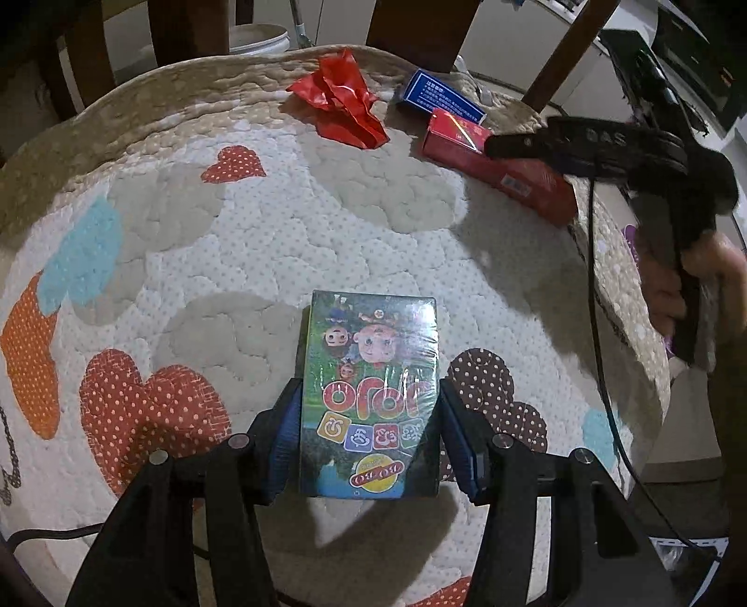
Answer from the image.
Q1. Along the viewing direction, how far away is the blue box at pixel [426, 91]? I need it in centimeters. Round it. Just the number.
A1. 17

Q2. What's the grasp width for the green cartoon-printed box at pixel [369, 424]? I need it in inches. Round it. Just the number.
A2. 2

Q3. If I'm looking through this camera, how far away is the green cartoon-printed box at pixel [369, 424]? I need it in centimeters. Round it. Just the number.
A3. 10

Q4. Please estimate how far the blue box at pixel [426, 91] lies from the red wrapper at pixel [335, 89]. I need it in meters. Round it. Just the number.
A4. 0.07

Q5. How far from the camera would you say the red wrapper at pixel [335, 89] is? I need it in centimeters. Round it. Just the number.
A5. 17

